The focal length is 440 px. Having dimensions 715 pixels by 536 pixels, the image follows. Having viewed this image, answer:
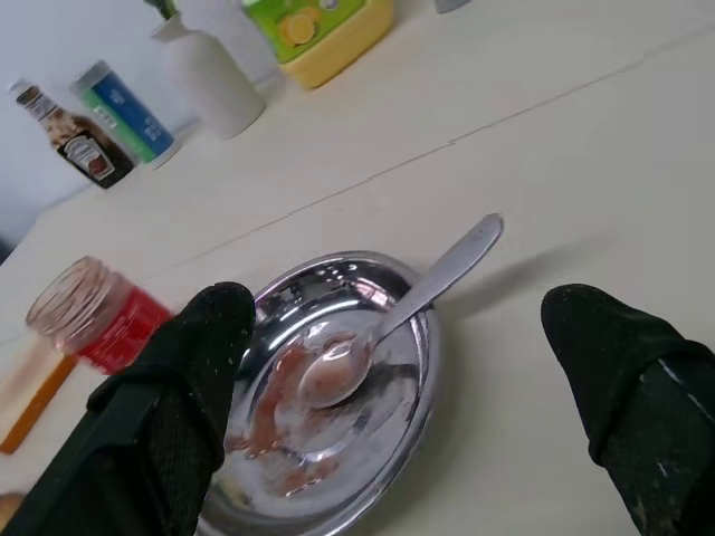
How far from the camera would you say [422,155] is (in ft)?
1.001

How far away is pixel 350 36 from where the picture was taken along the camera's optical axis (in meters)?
0.478

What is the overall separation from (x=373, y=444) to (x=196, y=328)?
0.121 m

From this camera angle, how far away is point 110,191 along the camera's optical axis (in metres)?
0.705

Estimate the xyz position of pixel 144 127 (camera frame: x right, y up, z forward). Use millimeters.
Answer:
(-289, 198, 612)

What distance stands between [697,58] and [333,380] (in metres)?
0.252

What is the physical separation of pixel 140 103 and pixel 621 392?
0.684 metres

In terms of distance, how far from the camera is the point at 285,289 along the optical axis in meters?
0.253

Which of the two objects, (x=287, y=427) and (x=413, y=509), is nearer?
(x=413, y=509)

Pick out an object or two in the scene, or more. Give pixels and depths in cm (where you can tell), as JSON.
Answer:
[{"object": "metal dish", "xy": [415, 379]}, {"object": "spoon", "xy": [390, 319], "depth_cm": 19.5}]

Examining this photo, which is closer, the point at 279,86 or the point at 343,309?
the point at 343,309

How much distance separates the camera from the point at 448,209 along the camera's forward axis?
255 millimetres

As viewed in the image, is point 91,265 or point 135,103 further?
point 135,103

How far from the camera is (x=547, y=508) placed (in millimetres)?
135

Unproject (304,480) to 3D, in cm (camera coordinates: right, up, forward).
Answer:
(-2.0, -8.9, 18.5)

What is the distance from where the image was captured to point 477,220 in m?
0.235

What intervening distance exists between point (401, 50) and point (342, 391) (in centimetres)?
37.4

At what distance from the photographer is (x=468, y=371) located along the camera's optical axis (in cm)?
17.9
